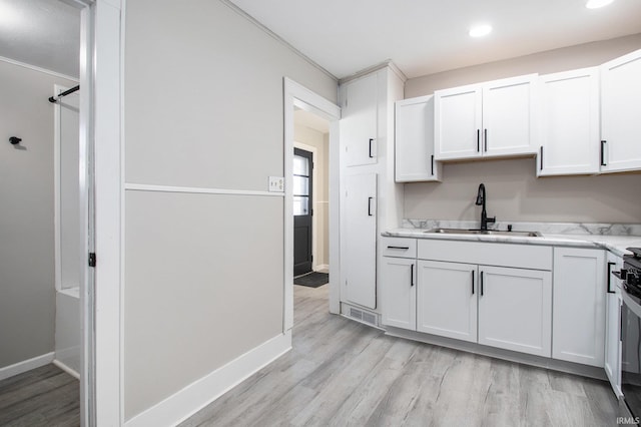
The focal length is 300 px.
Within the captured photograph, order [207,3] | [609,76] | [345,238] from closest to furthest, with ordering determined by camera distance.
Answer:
[207,3] → [609,76] → [345,238]

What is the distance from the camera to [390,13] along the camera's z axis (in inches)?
84.0

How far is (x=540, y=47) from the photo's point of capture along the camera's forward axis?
2.58 m

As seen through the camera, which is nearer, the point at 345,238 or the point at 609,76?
the point at 609,76

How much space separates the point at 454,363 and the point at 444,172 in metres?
1.74

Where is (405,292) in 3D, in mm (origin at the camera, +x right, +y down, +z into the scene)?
(730, 678, 2623)

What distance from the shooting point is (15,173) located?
2.24 metres

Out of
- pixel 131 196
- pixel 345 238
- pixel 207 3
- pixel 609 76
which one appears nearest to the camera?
pixel 131 196

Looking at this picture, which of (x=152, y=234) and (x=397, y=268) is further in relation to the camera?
(x=397, y=268)

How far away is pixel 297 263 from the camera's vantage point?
498cm

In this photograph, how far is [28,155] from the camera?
2.28 metres

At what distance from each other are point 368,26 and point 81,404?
284cm

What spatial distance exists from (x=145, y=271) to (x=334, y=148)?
227 cm

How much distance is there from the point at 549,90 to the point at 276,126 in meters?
2.16

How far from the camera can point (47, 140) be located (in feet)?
7.76

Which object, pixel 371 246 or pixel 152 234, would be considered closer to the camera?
pixel 152 234

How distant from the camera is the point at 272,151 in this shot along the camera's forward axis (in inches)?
91.7

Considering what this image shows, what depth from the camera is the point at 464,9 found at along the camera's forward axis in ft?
6.84

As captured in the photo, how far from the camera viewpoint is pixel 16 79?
2223 millimetres

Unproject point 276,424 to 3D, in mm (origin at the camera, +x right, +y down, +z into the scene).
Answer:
(-230, 1112, 1604)

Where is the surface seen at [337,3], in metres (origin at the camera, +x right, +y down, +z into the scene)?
(0.11, -1.40, 2.03)

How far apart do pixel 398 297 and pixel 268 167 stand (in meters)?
1.56

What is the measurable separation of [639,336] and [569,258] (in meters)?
0.81
